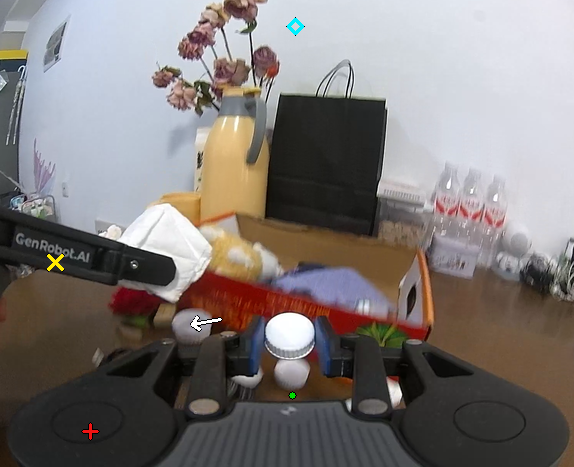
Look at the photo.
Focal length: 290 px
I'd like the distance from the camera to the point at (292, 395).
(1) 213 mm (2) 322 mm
1

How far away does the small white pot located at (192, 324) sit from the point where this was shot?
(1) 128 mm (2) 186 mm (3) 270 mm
3

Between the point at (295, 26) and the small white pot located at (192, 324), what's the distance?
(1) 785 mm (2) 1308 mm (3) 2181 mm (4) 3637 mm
1

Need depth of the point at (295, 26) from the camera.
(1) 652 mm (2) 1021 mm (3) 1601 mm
1

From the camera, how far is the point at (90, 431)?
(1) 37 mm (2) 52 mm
1

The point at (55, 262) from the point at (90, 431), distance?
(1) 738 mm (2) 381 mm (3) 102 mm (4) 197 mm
3

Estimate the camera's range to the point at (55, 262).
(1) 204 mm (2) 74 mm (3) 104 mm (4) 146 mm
3

